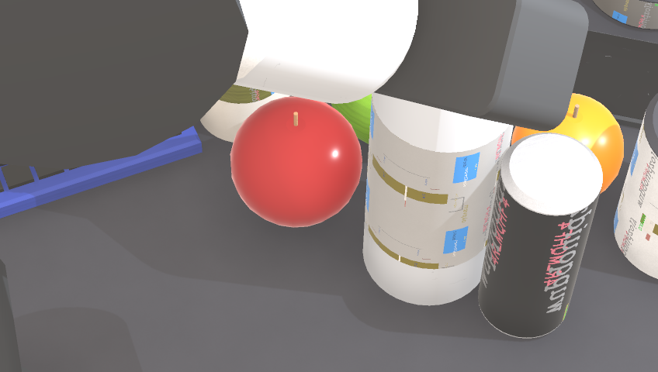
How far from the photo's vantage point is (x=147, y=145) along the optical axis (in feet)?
1.445

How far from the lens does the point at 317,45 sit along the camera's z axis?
490mm

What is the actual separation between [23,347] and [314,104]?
0.220 m

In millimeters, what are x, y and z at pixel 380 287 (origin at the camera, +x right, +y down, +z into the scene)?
(31, 60, 896)

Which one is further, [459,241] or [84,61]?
[459,241]

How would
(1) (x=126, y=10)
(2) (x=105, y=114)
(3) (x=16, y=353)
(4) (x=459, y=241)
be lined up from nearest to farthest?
(1) (x=126, y=10) < (2) (x=105, y=114) < (3) (x=16, y=353) < (4) (x=459, y=241)

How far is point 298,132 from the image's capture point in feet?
2.859

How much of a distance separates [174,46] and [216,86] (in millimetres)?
23

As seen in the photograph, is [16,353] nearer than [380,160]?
Yes

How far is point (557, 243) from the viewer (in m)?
0.793

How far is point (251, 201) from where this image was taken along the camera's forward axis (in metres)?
0.886

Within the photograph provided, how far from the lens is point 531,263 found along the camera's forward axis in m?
0.809

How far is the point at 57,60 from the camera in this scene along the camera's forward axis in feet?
1.317

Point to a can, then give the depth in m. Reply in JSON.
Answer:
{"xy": [538, 233], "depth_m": 0.786}

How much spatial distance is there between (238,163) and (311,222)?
56 millimetres

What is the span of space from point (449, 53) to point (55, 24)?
0.171m

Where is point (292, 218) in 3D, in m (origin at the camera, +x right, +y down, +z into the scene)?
(-0.022, 0.019, 0.883)

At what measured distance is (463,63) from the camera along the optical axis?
0.516 meters
